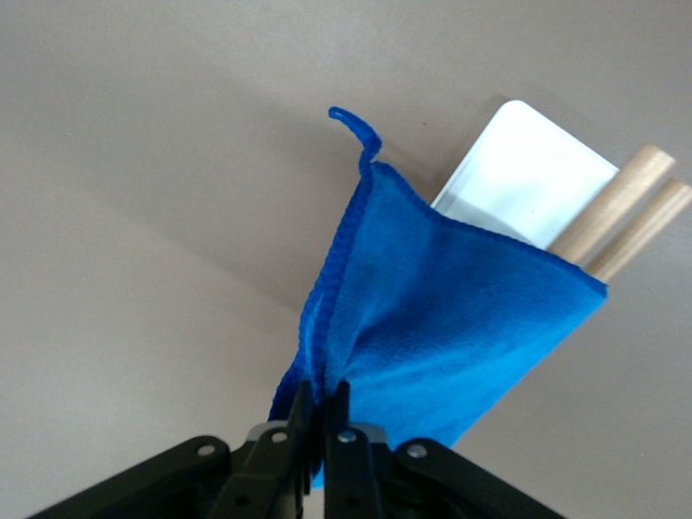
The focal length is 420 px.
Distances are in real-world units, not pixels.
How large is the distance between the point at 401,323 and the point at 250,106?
230 mm

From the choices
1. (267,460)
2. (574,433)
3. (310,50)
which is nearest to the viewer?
(267,460)

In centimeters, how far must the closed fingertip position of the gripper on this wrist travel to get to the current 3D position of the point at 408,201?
9.3

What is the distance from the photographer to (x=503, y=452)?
1.394 feet

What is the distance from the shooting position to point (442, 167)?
321 mm

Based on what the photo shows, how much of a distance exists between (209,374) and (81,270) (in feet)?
0.486

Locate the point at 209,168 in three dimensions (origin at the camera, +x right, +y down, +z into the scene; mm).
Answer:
(-111, -76, 330)

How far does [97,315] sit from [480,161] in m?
0.361

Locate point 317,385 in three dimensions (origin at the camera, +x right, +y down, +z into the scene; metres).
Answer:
(-0.011, 0.041, 0.143)

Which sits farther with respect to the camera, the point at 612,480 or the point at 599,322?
the point at 612,480

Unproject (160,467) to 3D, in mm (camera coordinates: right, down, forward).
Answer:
(-47, 51, 104)

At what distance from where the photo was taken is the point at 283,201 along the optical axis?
337 millimetres

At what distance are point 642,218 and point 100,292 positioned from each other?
1.361 feet

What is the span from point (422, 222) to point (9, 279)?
0.399 m

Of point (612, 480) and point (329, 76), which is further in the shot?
point (612, 480)

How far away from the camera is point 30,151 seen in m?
0.331

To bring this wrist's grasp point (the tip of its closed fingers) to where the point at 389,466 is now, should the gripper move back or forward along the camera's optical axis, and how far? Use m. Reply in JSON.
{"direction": "back", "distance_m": 0.052}

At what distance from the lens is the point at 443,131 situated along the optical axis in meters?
0.311

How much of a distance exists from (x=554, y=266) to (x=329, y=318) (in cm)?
10.2

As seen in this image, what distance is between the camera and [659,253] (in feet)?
1.110

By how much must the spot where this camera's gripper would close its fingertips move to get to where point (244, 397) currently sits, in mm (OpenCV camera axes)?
(-93, 70, 250)

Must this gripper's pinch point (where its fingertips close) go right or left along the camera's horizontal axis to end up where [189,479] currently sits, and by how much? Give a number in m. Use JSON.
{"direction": "left", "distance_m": 0.029}

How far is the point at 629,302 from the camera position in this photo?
35.6 cm

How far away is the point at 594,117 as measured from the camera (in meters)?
0.302

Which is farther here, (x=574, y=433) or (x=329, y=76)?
(x=574, y=433)

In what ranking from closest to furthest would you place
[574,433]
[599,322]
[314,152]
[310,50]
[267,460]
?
[267,460] → [310,50] → [314,152] → [599,322] → [574,433]

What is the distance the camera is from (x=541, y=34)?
284 millimetres
